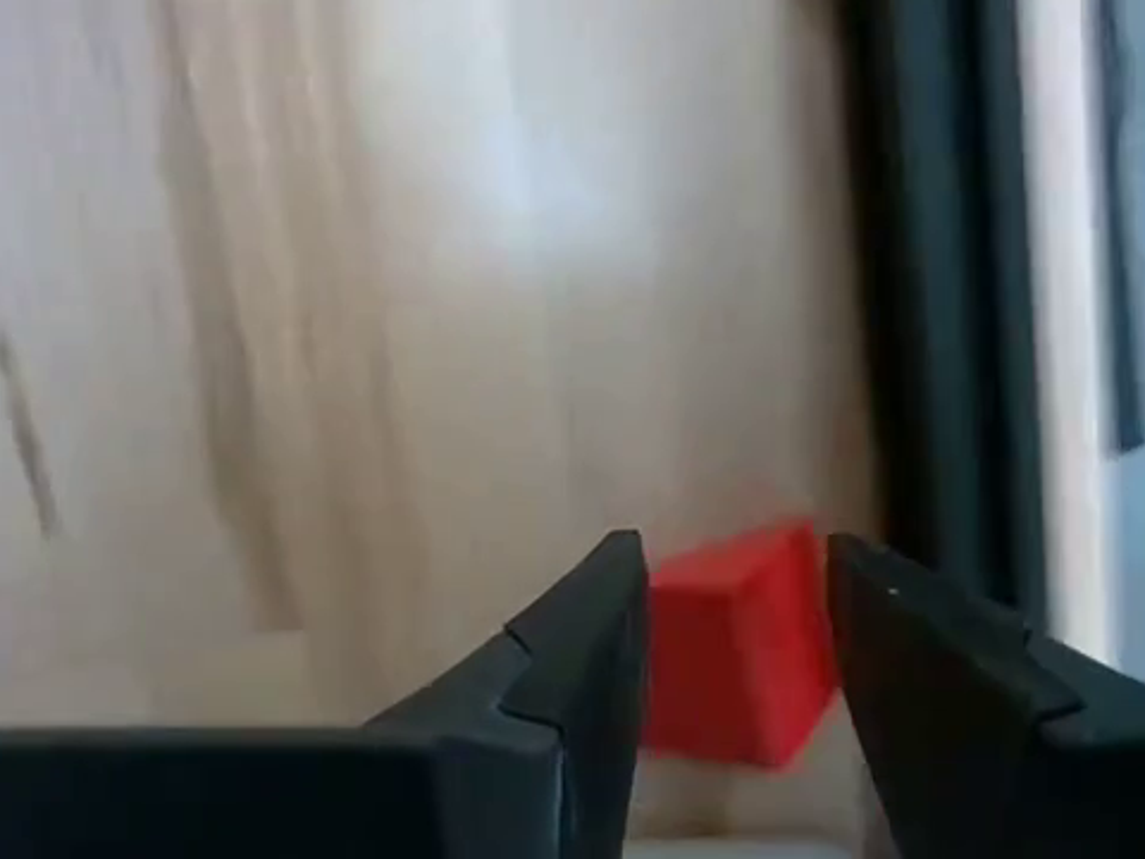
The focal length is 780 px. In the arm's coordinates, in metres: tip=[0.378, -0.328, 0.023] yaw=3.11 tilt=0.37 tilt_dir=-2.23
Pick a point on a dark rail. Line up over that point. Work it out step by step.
Dark rail: pixel (945, 311)
Where the gripper would land: (709, 539)
Error right in the picture ≈ 0.036 m
Error up in the picture ≈ 0.037 m
Picture right, in the arm's axes = (cos(yaw), sin(yaw)) = (cos(3.11), sin(3.11)) = (-1.000, 0.032)
Picture up, in the arm's axes = (-sin(yaw), cos(yaw)) = (-0.032, -1.000)
Move = error right × picture right + error up × picture up = 0.036 × (-1.000, 0.032) + 0.037 × (-0.032, -1.000) = (-0.037, -0.036) m
Target = tip + move = (0.378, -0.328) + (-0.037, -0.036) = (0.341, -0.364) m
Length of the move = √((-0.037)² + (-0.036)²) = 0.052 m
Already lined up (within 0.02 m)? 0.052 ≥ 0.02, so no
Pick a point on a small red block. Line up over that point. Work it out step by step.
Small red block: pixel (731, 657)
Where the gripper would land: (709, 539)
Error right in the picture ≈ 0.001 m
Error up in the picture ≈ -0.016 m
Picture right, in the arm's axes = (cos(yaw), sin(yaw)) = (cos(3.11), sin(3.11)) = (-1.000, 0.032)
Picture up, in the arm's axes = (-sin(yaw), cos(yaw)) = (-0.032, -1.000)
Move = error right × picture right + error up × picture up = 0.001 × (-1.000, 0.032) + (-0.016) × (-0.032, -1.000) = (0.000, 0.016) m
Target = tip + move = (0.378, -0.328) + (0.000, 0.016) = (0.378, -0.312) m
Length of the move = √(0.000² + 0.016²) = 0.016 m
Already lined up (within 0.02 m)? 0.016 < 0.02, so yes
